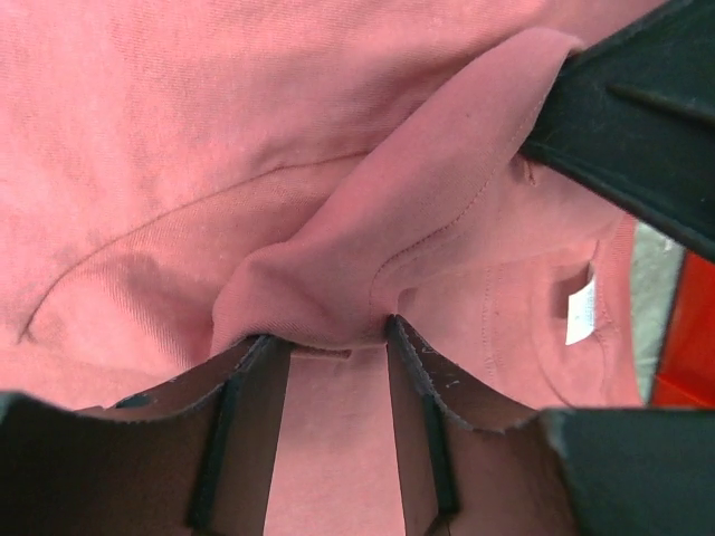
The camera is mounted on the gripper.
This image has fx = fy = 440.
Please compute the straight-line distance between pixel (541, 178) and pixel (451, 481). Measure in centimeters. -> 11.6cm
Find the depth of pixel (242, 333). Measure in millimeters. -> 124mm
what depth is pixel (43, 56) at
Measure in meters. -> 0.108m
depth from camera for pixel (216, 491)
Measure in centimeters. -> 7.3cm
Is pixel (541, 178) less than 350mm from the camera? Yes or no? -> Yes
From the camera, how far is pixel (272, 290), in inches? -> 5.0in
